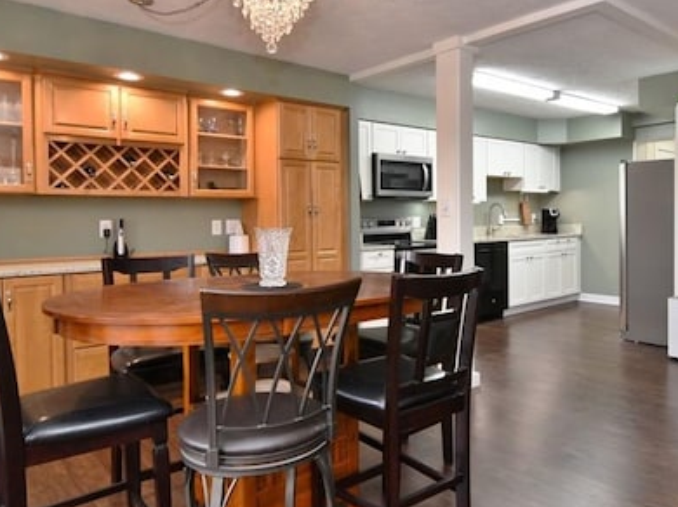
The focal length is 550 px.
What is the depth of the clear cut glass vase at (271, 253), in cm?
217.0
